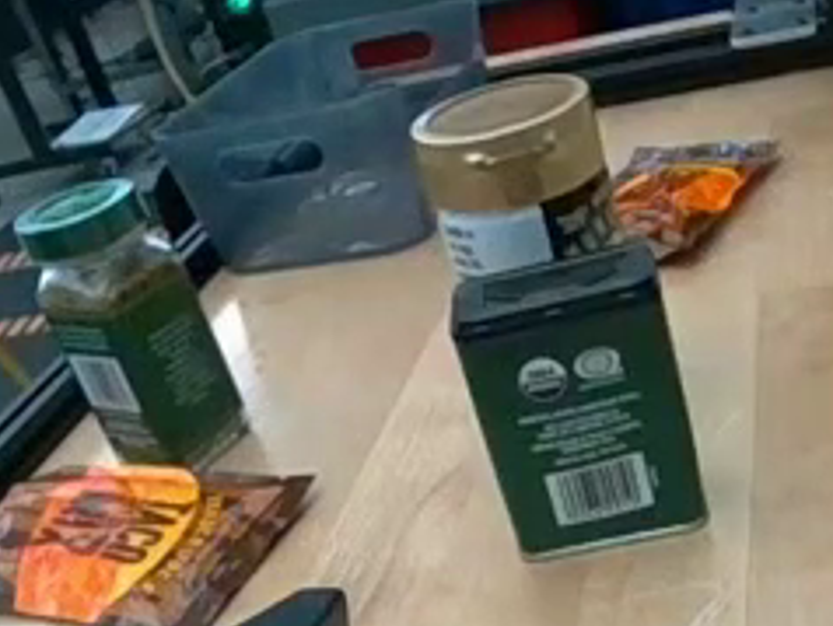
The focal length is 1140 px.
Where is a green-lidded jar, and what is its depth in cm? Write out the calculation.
Position in the image: (120, 306)
Edge pixels: (72, 358), (194, 297)
Size in the image = √((194 - 72)² + (358 - 297)²) = 136 px
Real size ≈ 5.0 cm
Distance = focal length · real size / size in the image = 1140 · 5.0 / 136 = 41.9 cm
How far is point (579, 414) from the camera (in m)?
0.319
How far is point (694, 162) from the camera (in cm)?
56.9
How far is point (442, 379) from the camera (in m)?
0.461
